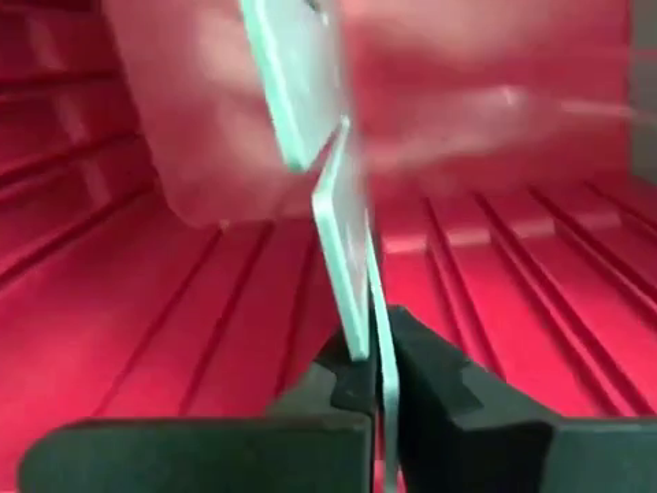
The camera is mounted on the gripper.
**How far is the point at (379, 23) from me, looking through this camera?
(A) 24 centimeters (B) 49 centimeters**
(A) 24 centimeters

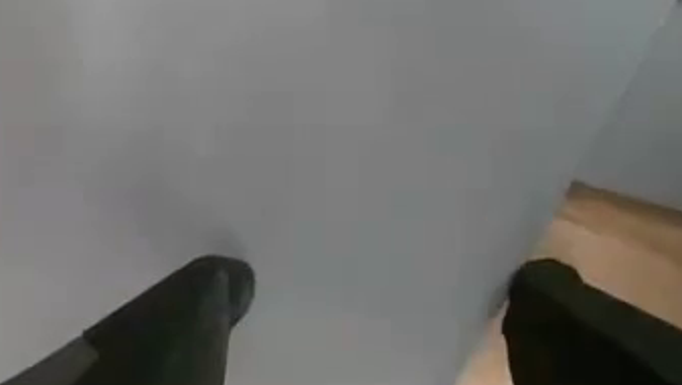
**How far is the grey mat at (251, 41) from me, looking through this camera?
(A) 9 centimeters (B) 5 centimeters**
(A) 9 centimeters

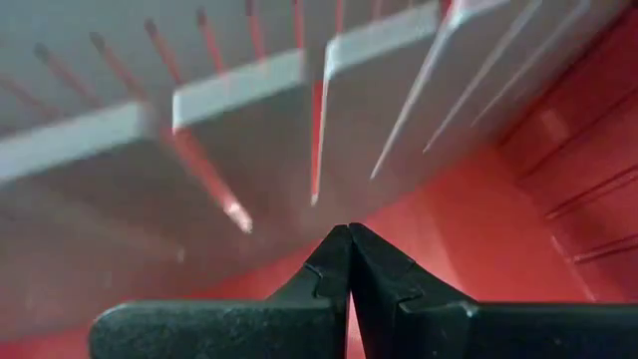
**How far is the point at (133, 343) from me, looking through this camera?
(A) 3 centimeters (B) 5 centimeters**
(A) 3 centimeters

